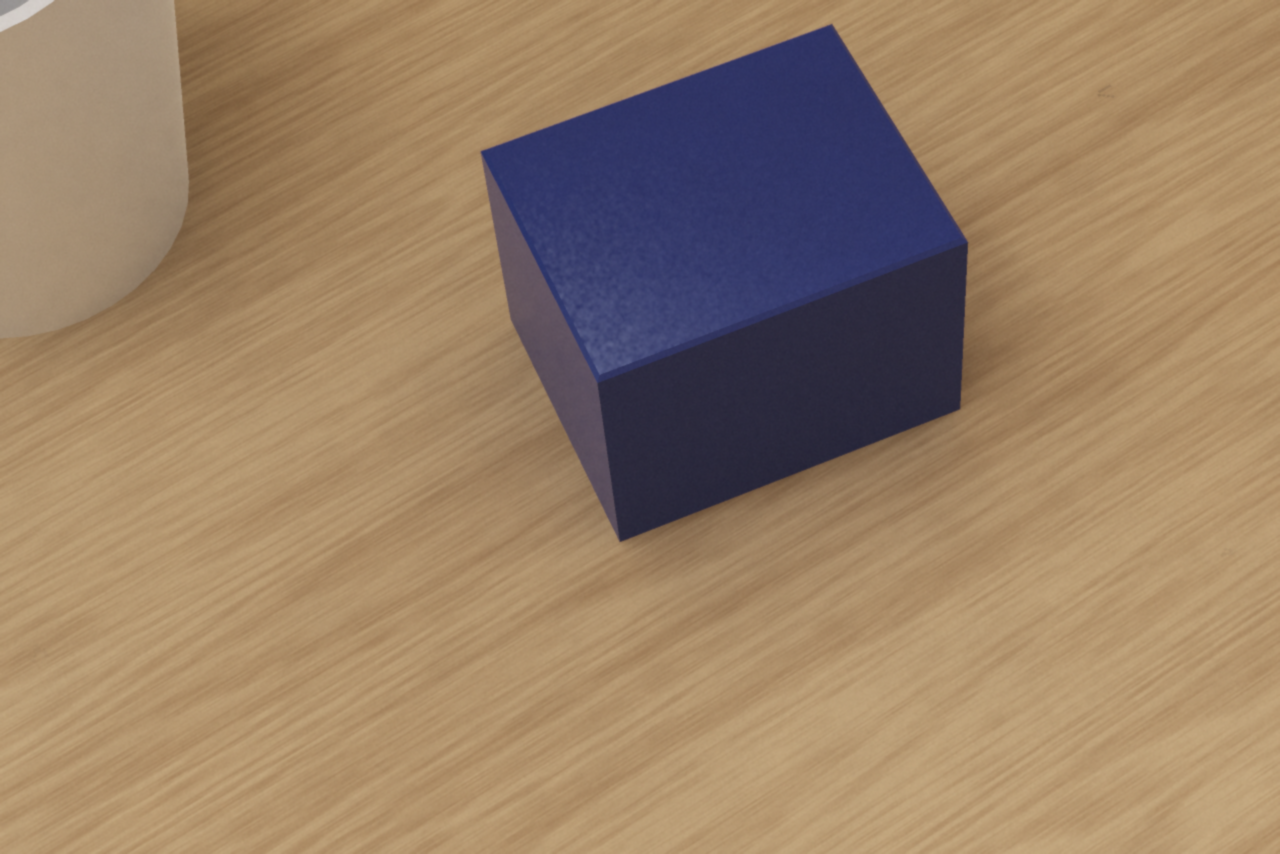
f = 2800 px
Of the point at [247, 211] and the box at [730, 278], the more distant from the viewpoint is the point at [247, 211].
The segment joining the box at [730, 278] and the point at [251, 234] has a length of 12 centimetres.
The point at [631, 220] has a depth from the camera of 47 centimetres.
